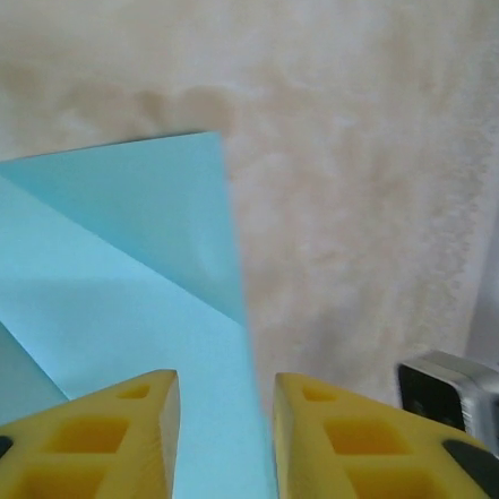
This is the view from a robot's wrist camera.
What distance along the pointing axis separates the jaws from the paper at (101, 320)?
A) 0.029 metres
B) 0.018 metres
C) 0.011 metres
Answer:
A)
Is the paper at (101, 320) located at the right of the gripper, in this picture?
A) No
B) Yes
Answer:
A)
